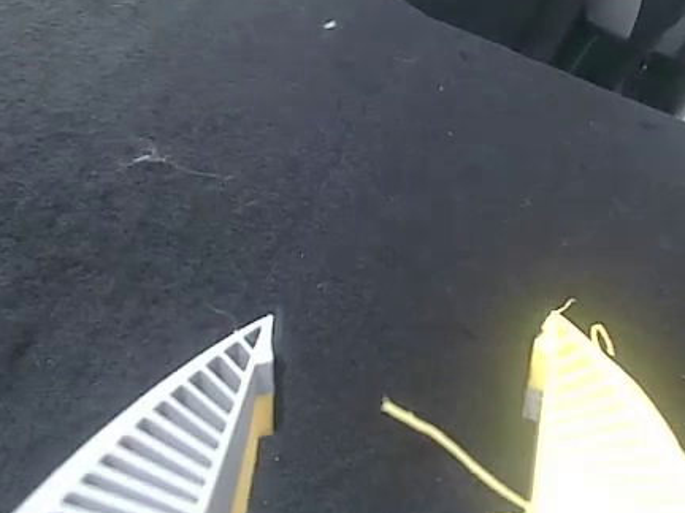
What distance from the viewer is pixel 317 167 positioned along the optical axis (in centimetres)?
30.8

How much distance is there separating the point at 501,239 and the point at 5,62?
0.221 metres

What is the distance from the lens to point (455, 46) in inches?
15.89

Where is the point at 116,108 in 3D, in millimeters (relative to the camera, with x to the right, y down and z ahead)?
(-94, -62, 301)

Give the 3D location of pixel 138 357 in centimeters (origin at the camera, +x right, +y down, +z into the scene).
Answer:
(-6.3, 3.1, 22.7)

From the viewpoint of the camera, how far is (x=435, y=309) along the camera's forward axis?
0.271m

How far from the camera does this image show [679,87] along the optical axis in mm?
1861

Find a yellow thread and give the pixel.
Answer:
[454,452]

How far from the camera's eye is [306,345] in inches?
9.67

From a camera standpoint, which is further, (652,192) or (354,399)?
(652,192)

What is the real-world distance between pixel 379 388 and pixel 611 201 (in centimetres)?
17.1

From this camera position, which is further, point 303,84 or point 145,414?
point 303,84

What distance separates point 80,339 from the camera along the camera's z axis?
22.6 centimetres

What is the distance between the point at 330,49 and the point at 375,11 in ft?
0.179

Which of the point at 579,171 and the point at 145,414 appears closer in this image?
the point at 145,414

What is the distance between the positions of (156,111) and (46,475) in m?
0.161

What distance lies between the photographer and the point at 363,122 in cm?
33.6

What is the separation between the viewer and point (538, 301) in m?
0.287
